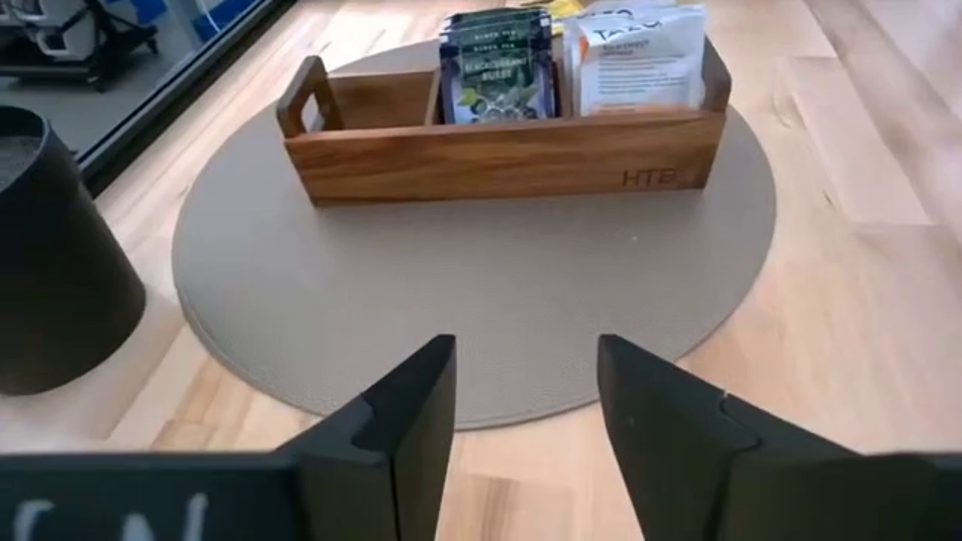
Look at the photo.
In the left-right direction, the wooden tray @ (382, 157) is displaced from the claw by 69 mm to the left.
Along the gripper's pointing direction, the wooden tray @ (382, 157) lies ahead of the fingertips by 185 mm.
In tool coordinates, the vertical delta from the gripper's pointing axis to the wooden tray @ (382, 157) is 24 mm up.
